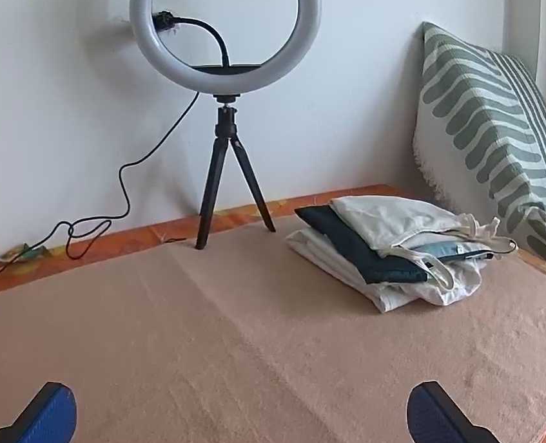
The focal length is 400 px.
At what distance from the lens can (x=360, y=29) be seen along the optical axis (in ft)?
2.41

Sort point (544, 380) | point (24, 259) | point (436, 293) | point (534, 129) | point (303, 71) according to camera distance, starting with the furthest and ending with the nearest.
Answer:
point (534, 129) > point (303, 71) > point (24, 259) > point (436, 293) > point (544, 380)

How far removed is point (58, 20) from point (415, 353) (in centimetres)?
60.5

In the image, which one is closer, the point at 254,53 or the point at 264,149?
the point at 254,53

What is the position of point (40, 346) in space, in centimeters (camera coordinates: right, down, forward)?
(-24.1, 12.6, 34.5)

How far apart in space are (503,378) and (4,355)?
0.52 meters

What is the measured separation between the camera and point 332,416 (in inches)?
11.66

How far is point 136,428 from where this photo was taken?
0.874 ft

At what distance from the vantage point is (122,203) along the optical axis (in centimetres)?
59.3

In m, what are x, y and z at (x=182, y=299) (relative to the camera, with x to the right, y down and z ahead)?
(-0.105, 0.089, 0.441)

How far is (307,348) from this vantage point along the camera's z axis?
0.38 m

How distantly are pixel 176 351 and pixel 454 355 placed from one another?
0.949 feet

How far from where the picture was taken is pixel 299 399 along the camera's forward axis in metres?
0.31

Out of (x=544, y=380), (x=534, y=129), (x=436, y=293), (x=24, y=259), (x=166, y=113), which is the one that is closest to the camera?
(x=544, y=380)

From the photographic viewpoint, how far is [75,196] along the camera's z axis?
1.783 feet

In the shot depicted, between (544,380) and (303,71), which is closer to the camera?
(544,380)

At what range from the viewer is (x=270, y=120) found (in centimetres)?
69.8

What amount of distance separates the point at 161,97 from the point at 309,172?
342 mm

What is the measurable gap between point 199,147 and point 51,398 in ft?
1.91

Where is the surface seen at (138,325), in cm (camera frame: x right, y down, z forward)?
(-14.2, 10.9, 39.2)

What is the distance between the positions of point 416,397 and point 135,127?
0.56m

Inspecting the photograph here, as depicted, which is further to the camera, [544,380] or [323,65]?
[323,65]

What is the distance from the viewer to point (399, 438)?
10.84 inches
